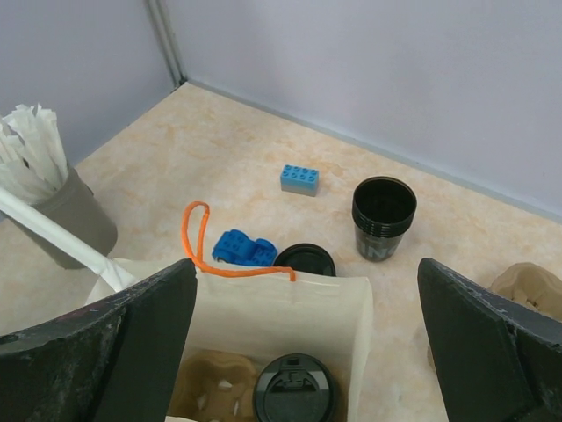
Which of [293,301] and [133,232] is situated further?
[133,232]

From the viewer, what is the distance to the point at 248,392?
0.464 meters

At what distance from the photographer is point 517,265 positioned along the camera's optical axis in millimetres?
498

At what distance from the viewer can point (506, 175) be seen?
0.644 meters

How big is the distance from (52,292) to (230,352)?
1.061ft

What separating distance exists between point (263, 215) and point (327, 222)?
0.375 ft

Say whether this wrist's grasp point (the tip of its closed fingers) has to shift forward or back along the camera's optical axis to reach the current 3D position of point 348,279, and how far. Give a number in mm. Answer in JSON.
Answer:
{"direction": "forward", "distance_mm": 147}

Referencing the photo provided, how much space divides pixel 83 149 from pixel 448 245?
0.776 metres

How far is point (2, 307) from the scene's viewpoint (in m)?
0.613

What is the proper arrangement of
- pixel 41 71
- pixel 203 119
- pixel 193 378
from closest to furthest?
pixel 193 378 < pixel 41 71 < pixel 203 119

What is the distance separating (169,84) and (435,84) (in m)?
0.664

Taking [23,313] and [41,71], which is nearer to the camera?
[23,313]

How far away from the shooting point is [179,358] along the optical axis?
131mm

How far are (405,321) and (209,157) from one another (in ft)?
1.596

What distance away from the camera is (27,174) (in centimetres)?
51.2

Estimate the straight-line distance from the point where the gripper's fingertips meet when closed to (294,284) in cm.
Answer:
16.8

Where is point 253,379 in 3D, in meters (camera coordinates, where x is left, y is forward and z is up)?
(0.034, 0.476, -0.209)

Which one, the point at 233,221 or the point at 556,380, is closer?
the point at 556,380

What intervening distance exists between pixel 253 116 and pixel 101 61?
326 mm

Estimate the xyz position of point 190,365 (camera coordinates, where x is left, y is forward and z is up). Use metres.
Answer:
(0.115, 0.494, -0.196)

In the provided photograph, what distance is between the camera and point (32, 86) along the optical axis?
0.730 m

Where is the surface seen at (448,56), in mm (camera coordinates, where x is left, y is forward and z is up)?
(-259, 564, 239)

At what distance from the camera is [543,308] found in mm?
489

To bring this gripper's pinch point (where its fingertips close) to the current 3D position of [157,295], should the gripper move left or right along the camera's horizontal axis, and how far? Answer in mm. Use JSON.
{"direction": "left", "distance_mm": 46}

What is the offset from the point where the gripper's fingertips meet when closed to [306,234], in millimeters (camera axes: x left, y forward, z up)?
(-33, 500, -18)

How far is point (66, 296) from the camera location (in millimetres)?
615

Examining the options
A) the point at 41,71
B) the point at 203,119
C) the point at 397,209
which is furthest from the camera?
the point at 203,119
